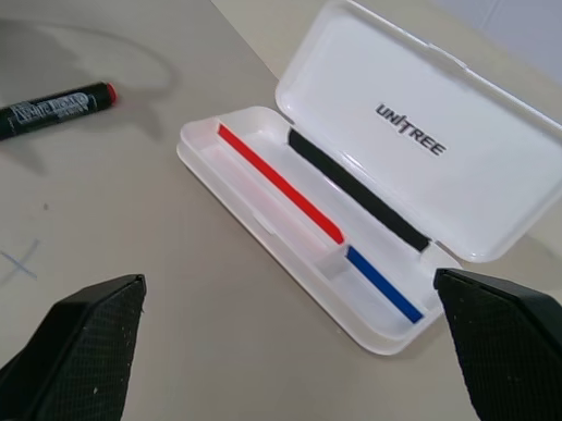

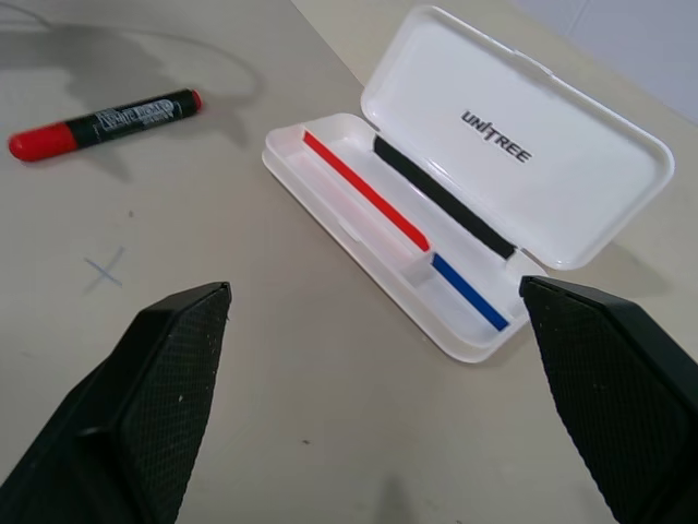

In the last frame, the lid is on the right.
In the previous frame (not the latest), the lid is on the right.
